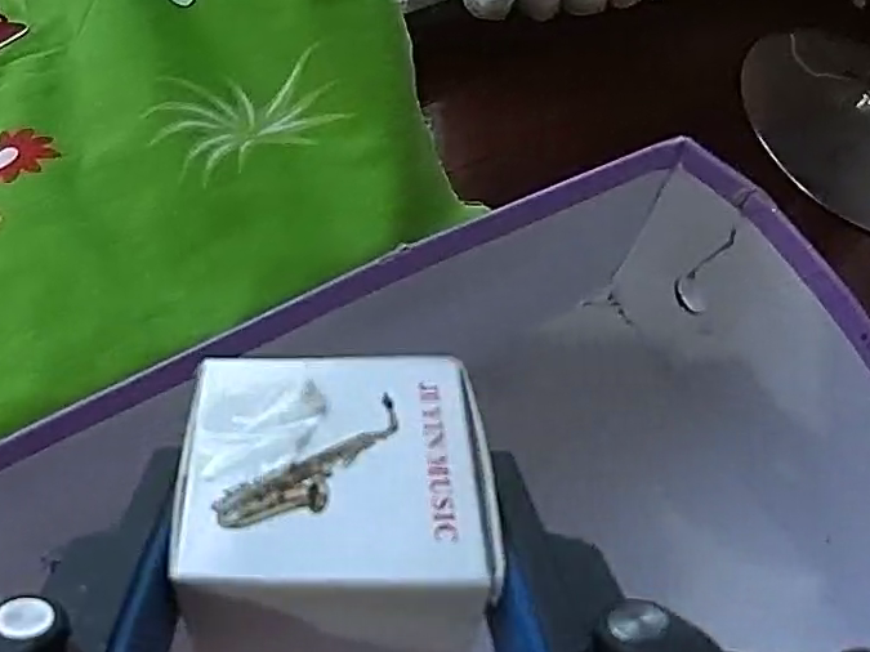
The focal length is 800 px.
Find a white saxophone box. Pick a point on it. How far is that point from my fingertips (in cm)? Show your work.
Where the fingertips would meet: pixel (342, 485), depth ≈ 12.9 cm
White saxophone box: pixel (337, 492), depth ≈ 10.1 cm
Forward = object depth - fingertip depth = 10.1 - 12.9 = -2.8 cm
Right of the fingertips ≈ -0.1 cm
Down from the fingertips ≈ -0.7 cm
Straight-line distance = √(forward² + right² + down²) = √((-2.8)² + (-0.1)² + (-0.7)²) = 2.9 cm
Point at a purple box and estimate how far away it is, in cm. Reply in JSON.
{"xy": [710, 300], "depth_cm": 30.7}
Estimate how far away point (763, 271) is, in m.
0.270
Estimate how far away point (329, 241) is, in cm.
26.5
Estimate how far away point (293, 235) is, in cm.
26.5
